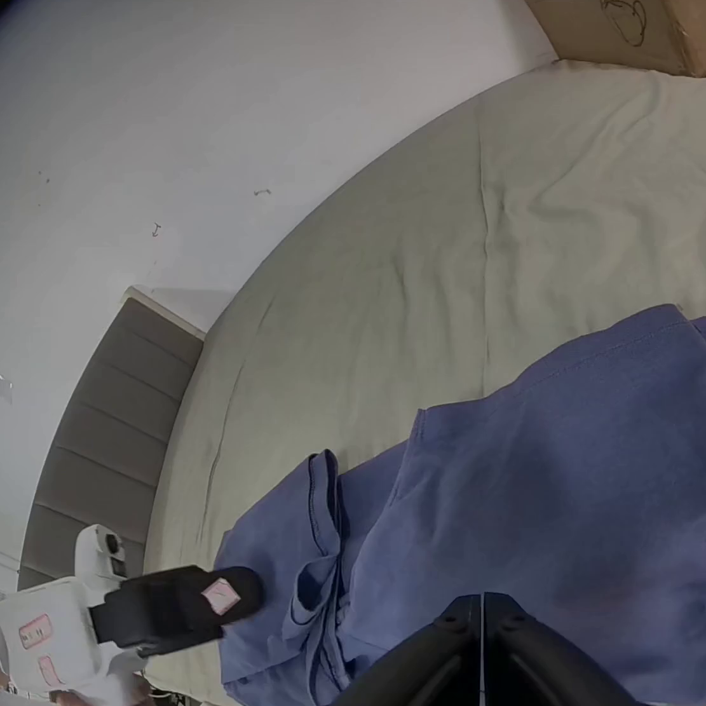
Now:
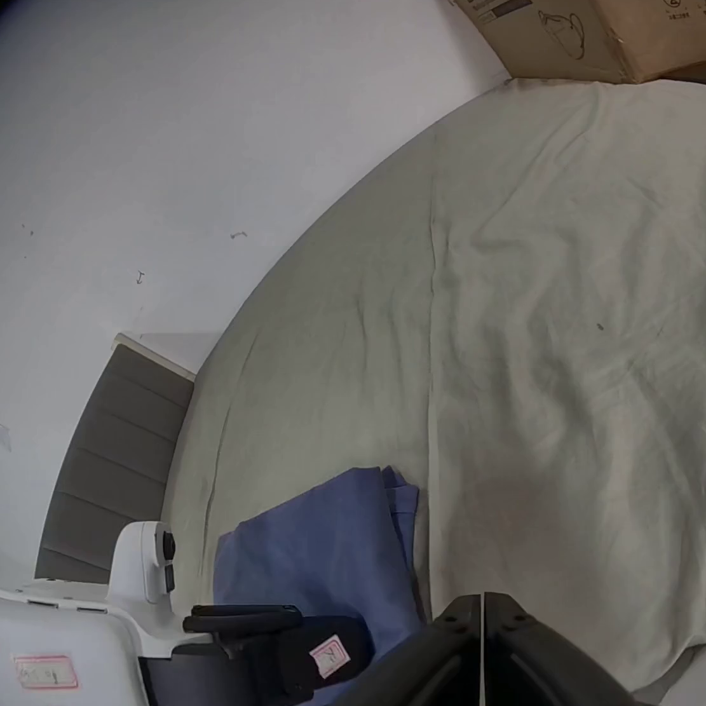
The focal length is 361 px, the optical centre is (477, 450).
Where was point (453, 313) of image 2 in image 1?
[511, 277]
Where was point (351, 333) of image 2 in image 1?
[387, 291]
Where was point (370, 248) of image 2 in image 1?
[409, 208]
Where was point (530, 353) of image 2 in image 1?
[603, 324]
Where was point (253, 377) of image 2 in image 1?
[270, 335]
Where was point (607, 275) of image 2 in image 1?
[685, 256]
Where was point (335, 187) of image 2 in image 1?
[368, 151]
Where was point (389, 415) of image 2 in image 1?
[433, 379]
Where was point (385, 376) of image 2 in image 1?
[429, 337]
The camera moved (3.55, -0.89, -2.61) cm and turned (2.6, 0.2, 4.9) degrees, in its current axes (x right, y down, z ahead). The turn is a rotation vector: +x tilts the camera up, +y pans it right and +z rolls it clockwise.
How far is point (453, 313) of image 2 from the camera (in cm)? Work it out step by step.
Same point in image 1: (511, 277)
Lens distortion: too large to triangulate
Estimated depth ≈ 29.8 cm
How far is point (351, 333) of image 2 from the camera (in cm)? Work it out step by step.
Same point in image 1: (387, 291)
Lens distortion: too large to triangulate
Estimated depth ≈ 38.9 cm
